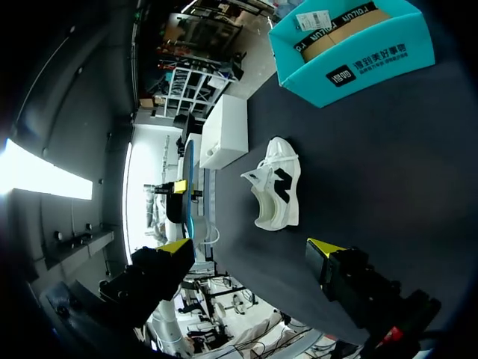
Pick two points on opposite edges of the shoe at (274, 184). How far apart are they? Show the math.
Real span ≈ 14.3 cm
Edges: (251, 190), (298, 178)
Span in pixels = √((298 − 251)² + (190 − 178)²) = 49 px
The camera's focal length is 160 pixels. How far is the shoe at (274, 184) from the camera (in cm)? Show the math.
Distance from the camera = focal length × real span ÷ span in pixels = 160 × 14.3 ÷ 49 = 46.7 cm
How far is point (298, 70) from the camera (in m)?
0.250
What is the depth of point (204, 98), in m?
3.911
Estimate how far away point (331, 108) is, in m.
0.347
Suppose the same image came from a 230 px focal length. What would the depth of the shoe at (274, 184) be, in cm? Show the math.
Distance from the camera = focal length × real span ÷ span in pixels = 230 × 14.3 ÷ 49 = 67.1 cm
